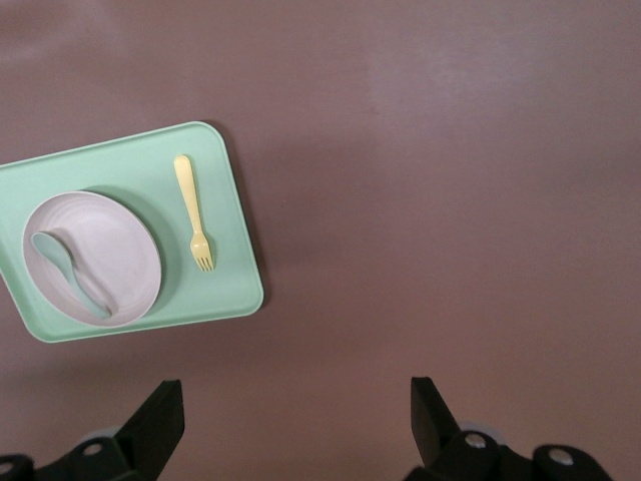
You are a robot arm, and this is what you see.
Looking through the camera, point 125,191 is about 510mm away.
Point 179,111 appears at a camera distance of 475mm.
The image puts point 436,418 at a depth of 117mm.
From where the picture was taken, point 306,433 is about 605mm away.
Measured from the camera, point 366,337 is 545mm away.
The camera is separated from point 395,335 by 539mm.
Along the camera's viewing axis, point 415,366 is 551mm out.
